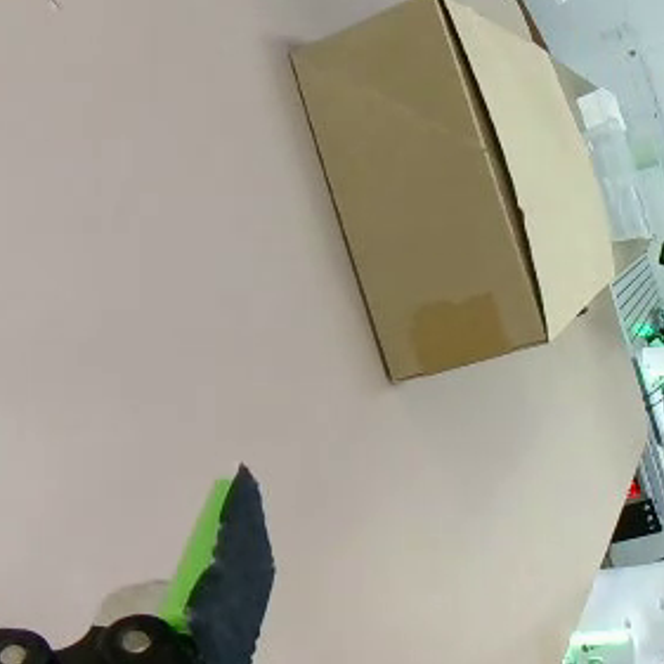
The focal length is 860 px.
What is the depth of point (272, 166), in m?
0.389
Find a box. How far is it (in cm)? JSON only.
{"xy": [454, 157], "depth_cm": 39.8}
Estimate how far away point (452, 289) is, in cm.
40.5
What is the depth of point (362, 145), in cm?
41.5
